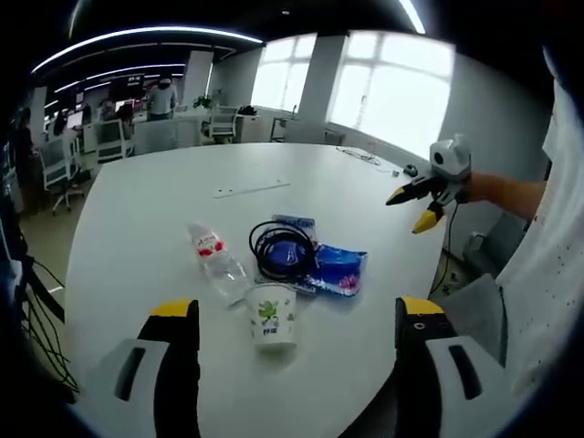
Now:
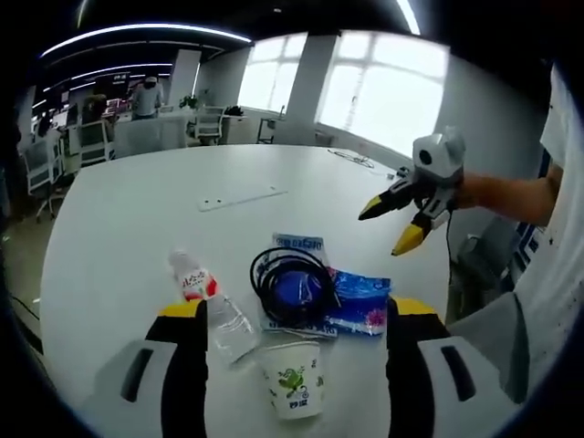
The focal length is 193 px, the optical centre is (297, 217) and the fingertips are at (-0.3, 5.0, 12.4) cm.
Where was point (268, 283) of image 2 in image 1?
[264, 248]
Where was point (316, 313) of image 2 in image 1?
[299, 272]
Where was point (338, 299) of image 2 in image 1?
[318, 262]
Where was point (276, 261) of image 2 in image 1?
[271, 231]
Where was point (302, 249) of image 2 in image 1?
[294, 225]
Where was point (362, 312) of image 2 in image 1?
[339, 276]
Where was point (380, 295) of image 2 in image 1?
[353, 262]
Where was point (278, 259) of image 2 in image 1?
[273, 230]
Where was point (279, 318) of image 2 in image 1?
[269, 274]
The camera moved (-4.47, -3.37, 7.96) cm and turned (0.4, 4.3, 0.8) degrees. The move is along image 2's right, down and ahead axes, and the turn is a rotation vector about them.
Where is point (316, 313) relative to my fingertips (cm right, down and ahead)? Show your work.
Match in image 1: (299, 272)
Lens distortion: too large to triangulate
Depth by eye ≈ 22.5 cm
Right of the camera ≈ 2.4 cm
Down from the camera ≈ 12.4 cm
Offset = (right, down, depth) − fingertips = (2.4, 12.4, 22.5) − (-0.3, 5.0, 12.4) = (2.7, 7.4, 10.1) cm
Between the fingers? no
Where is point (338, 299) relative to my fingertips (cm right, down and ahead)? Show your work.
Match in image 1: (318, 262)
Lens distortion: too large to triangulate
Depth by eye ≈ 24.9 cm
Right of the camera ≈ 5.9 cm
Down from the camera ≈ 11.6 cm
Offset = (right, down, depth) − fingertips = (5.9, 11.6, 24.9) − (-0.3, 5.0, 12.4) = (6.2, 6.6, 12.5) cm
Between the fingers? no
